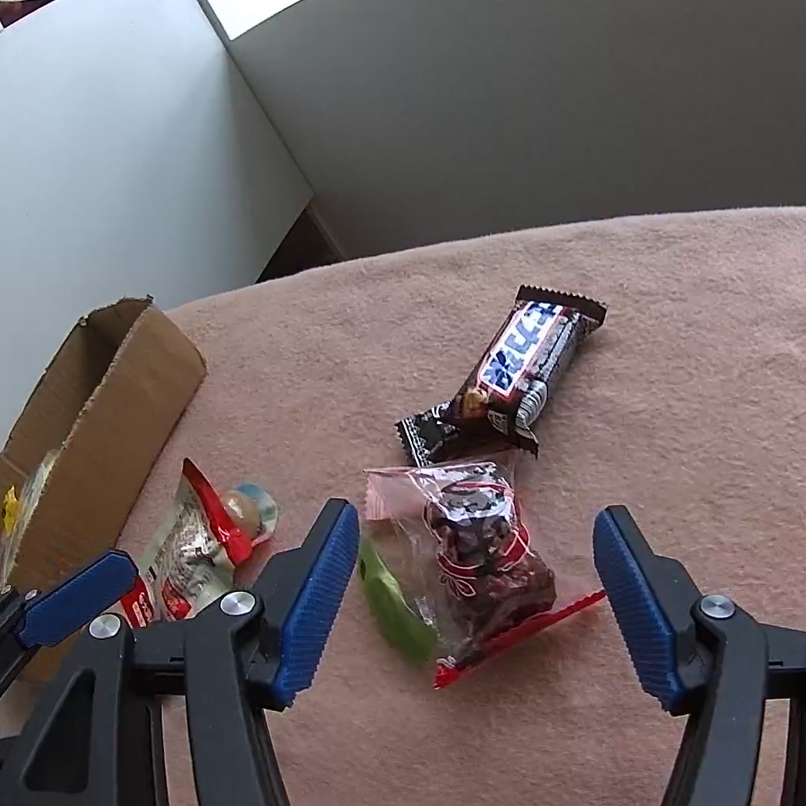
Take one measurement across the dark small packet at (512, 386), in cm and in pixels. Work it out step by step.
Physical size ≈ 8.6 cm
Endpoints: (448, 458), (592, 300)
Size in the image = sqrt((592 - 448)^2 + (458 - 300)^2) = 214 px
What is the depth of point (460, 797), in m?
0.102
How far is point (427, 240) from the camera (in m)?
0.771
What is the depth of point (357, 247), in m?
0.808
